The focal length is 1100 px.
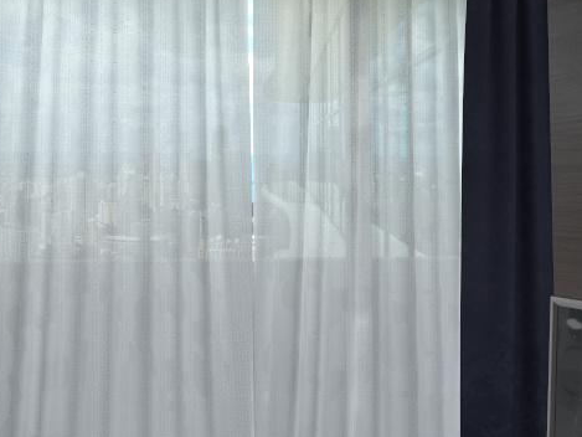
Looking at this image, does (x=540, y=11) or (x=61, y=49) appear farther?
(x=540, y=11)

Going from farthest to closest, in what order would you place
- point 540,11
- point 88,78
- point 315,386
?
point 540,11, point 315,386, point 88,78

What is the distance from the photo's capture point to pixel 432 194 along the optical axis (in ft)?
15.5

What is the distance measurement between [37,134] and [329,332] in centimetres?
146

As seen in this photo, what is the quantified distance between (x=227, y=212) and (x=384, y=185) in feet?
2.32

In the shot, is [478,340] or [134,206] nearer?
[134,206]

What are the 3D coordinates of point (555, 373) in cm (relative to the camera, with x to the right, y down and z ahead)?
(81, 47, 355)

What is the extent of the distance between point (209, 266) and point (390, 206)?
0.84 meters

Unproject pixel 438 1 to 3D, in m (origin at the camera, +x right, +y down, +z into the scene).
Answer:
(0.64, -0.94, 4.78)

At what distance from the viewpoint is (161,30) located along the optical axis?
4434 mm

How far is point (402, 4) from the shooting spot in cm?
466

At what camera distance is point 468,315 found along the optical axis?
478 cm

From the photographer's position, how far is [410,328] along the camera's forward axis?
15.3 feet

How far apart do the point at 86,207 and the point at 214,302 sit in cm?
66

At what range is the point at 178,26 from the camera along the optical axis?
14.4 feet

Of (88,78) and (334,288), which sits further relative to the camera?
(334,288)

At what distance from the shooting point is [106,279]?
434 centimetres

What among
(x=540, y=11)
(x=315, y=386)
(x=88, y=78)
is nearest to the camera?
(x=88, y=78)

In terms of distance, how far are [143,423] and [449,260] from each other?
1.47m

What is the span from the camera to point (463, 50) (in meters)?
4.79

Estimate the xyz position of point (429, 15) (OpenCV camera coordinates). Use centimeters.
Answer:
(59, -87, 472)

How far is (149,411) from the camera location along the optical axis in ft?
14.3

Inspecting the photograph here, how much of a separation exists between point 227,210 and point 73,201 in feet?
2.06
